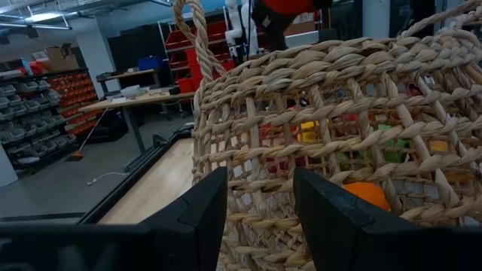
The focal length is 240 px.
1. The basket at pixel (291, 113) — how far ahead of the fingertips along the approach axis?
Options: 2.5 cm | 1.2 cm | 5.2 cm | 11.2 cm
5.2 cm
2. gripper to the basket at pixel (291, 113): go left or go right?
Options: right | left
right
